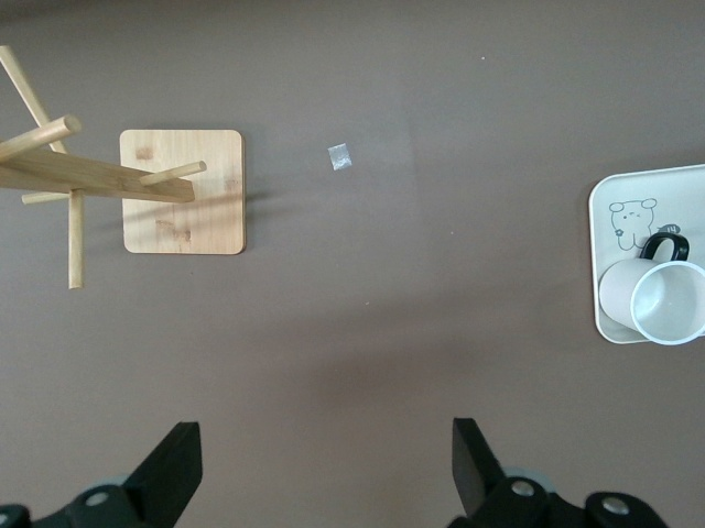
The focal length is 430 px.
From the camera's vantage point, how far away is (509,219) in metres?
0.550

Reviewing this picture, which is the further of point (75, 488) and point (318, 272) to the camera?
point (75, 488)

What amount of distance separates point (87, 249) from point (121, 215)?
6.8cm

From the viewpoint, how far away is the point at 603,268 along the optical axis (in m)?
0.552

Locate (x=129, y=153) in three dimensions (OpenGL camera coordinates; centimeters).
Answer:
(-29.5, 15.0, -55.1)

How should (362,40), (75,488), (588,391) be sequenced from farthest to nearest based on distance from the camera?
(75,488)
(588,391)
(362,40)

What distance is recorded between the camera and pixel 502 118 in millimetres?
537

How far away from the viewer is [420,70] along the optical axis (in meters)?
0.534

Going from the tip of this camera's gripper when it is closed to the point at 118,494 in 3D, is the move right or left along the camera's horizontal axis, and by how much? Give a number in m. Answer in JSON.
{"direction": "left", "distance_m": 0.049}

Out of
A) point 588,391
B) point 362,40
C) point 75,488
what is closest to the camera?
point 362,40

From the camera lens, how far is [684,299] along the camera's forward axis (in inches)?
21.35

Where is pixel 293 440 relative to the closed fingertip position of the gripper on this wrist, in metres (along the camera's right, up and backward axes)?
(-0.077, -0.178, -0.429)

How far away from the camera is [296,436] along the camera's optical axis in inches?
23.33

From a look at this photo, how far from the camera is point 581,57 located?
52.5cm

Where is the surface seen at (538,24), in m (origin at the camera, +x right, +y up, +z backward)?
(0.225, 0.303, -0.523)

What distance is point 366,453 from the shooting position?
59.1 cm

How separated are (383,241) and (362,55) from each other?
236 mm

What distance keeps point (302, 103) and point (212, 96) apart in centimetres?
11.8

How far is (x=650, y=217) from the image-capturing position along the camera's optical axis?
1.780 feet

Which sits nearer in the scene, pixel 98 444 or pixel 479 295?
pixel 479 295

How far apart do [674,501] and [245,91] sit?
79.7cm

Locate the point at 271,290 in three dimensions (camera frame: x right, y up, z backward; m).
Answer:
(-0.113, -0.030, -0.572)

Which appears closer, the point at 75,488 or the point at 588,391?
the point at 588,391

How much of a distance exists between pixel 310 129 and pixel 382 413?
1.282 ft

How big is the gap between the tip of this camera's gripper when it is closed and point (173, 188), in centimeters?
42.0

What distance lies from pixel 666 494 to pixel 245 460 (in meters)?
0.584

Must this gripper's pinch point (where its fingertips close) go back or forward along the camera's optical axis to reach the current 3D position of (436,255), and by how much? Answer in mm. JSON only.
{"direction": "forward", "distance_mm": 394}
